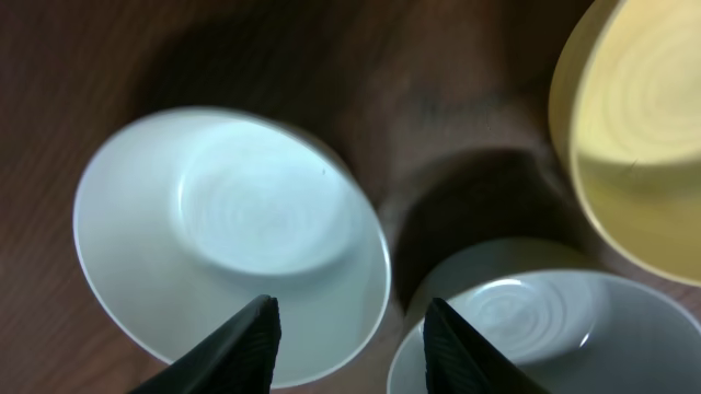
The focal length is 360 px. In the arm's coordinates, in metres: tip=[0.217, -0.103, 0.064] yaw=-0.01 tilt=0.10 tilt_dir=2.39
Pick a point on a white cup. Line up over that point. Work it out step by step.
White cup: at (225, 217)
Where the gripper would land: (360, 213)
Gap right in the picture ≈ -0.067 m
Gap up in the picture ≈ -0.006 m
Picture right, in the arm's axes = (cos(yaw), sin(yaw)) = (cos(-0.01), sin(-0.01)) = (1.000, -0.010)
Picture up, in the arm's axes = (-sin(yaw), cos(yaw)) = (0.010, 1.000)
Move = gap right * picture right + gap up * picture up = -0.067 * (1.000, -0.010) + (-0.006) * (0.010, 1.000) = (-0.067, -0.005) m
New position = tip + move = (0.217, -0.103) + (-0.067, -0.005) = (0.150, -0.108) m
Length of the move = sqrt((-0.067)^2 + (-0.005)^2) = 0.067 m
Already lined up (within 0.02 m)? 0.067 >= 0.02, so no
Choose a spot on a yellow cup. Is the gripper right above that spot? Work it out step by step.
Yellow cup: at (627, 80)
Where the gripper would land: (360, 213)
Gap right in the picture ≈ 0.100 m
Gap up in the picture ≈ 0.060 m
Picture right, in the arm's axes = (cos(yaw), sin(yaw)) = (cos(-0.01), sin(-0.01)) = (1.000, -0.010)
Picture up, in the arm's axes = (-sin(yaw), cos(yaw)) = (0.010, 1.000)
Move = gap right * picture right + gap up * picture up = 0.100 * (1.000, -0.010) + 0.060 * (0.010, 1.000) = (0.101, 0.059) m
New position = tip + move = (0.217, -0.103) + (0.101, 0.059) = (0.318, -0.044) m
Length of the move = sqrt(0.101^2 + 0.059^2) = 0.117 m
Lined up (within 0.02 m)? 0.117 >= 0.02, so no
